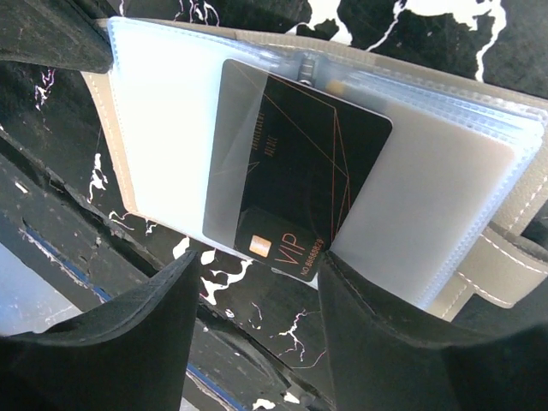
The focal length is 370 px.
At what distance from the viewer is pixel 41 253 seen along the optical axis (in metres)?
0.299

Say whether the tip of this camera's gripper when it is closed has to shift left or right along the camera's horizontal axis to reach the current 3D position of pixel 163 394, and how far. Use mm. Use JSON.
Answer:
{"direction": "left", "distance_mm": 22}

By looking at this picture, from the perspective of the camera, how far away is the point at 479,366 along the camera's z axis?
0.045 m

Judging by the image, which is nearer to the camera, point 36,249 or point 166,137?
point 166,137

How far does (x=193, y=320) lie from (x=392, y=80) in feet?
0.339

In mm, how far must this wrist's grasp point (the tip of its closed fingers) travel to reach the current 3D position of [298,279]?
25

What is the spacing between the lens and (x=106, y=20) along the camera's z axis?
10.7 cm

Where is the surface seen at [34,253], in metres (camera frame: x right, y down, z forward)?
(-0.204, 0.041, 0.307)

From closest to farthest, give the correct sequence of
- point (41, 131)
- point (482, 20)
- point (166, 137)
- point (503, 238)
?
point (482, 20) < point (503, 238) < point (166, 137) < point (41, 131)

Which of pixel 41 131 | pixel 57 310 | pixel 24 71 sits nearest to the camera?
pixel 24 71

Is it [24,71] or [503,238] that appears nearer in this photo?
[503,238]

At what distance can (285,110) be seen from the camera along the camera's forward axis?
11.6cm

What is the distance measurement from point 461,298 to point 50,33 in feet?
0.515

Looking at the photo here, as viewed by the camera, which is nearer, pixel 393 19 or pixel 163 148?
pixel 393 19

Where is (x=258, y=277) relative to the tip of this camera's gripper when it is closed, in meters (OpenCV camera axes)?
(-0.002, 0.017, 0.043)

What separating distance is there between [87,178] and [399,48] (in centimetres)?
18.3

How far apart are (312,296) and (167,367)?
0.096 m

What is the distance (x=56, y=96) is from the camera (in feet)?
0.618

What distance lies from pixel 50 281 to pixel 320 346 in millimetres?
260

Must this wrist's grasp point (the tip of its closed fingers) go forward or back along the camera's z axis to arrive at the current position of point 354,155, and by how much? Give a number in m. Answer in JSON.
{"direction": "back", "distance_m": 0.032}

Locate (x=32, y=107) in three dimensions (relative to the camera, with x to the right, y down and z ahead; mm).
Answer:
(-135, -55, 202)

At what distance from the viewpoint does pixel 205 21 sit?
0.130 meters

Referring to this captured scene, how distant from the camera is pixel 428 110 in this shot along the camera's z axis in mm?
106

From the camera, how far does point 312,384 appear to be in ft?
0.728

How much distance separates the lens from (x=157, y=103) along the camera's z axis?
13.1 centimetres

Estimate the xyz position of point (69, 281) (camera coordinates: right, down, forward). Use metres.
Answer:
(-0.172, 0.064, 0.305)

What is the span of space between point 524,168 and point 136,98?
12.6 centimetres
